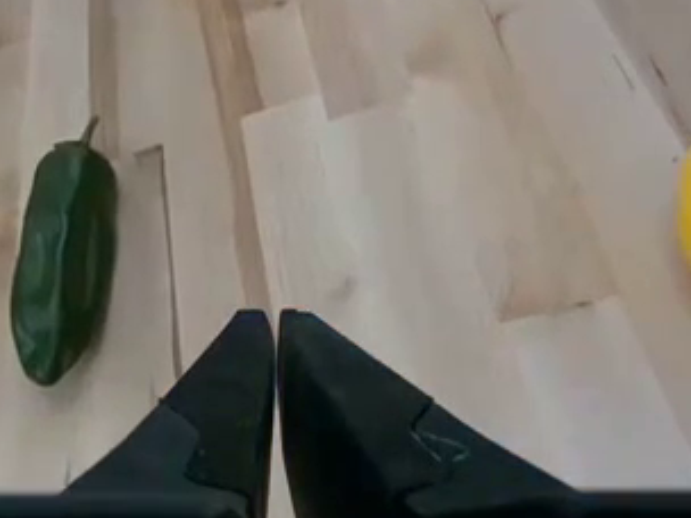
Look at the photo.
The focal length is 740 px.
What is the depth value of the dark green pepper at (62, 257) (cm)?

32.1 cm or so.

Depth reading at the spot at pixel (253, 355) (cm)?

Approximately 8.8 cm.

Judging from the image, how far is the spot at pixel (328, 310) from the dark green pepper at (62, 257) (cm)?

Around 12.2 cm.

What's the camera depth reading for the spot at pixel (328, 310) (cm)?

It's about 31.7 cm away.

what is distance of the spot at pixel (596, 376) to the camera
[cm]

Depth: 28.6 cm.

